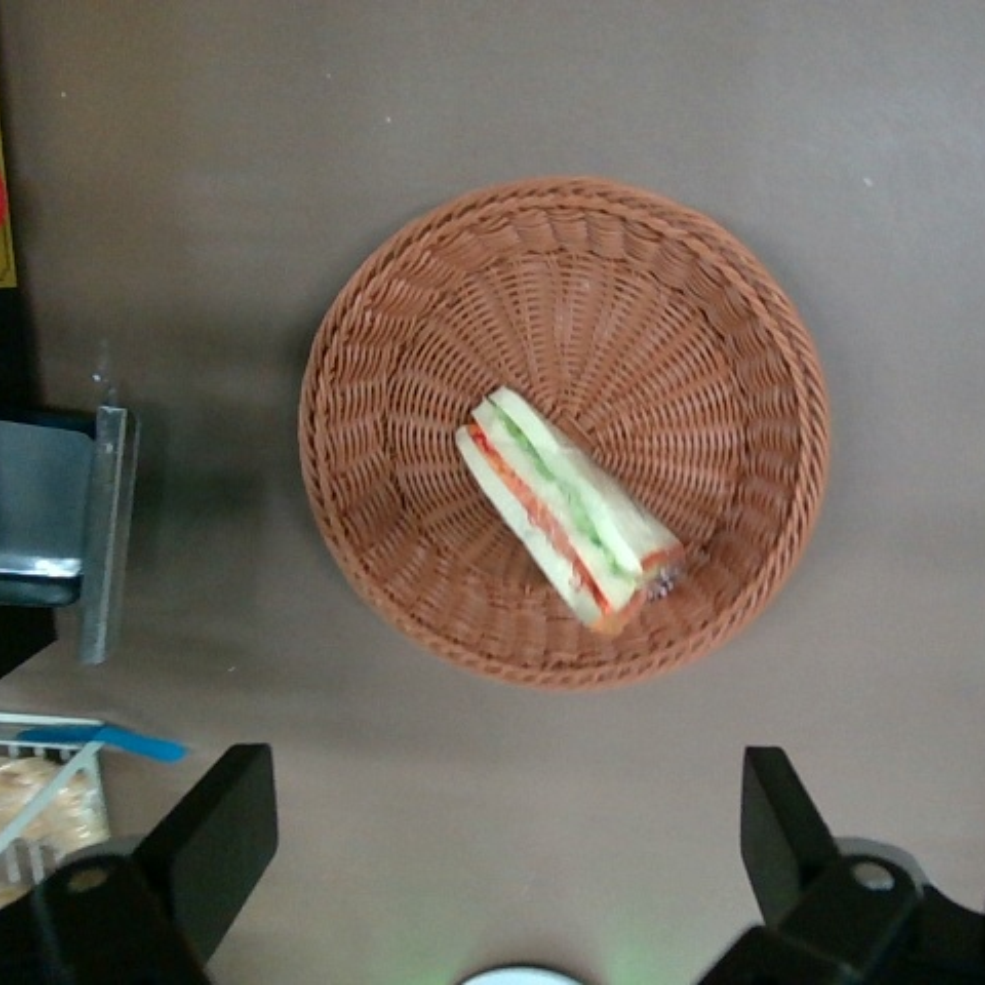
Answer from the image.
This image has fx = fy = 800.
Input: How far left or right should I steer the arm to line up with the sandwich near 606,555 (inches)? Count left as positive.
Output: -1
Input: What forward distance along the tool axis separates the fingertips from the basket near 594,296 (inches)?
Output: 12
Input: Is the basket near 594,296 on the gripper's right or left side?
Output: right
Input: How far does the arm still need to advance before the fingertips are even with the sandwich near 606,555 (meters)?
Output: 0.23
